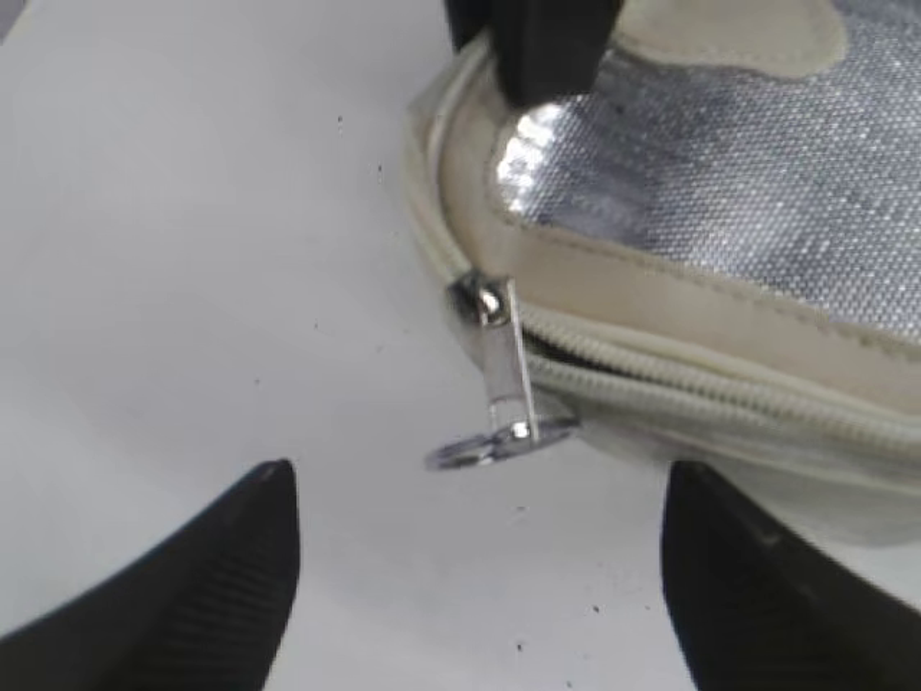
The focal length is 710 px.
Q: Still short of the silver slider seen at (482, 305) after the jaws advance 2.8 cm straight ahead?
A: nope
Q: What lateral and vertical jog brings the TCP onto the line toward the cream zipper seen at (691, 380)?
A: right 3.4 cm, then up 2.6 cm
Q: From the jaws, how far left or right is the silver slider seen at (482, 305)?
A: right 0.1 cm
Q: What distance separates the cream zipper seen at (691, 380) from the camera?
A: 11.4 cm
Q: In the wrist-mounted camera's frame, is an up or a down shift needed to point at the silver slider seen at (482, 305)?
A: up
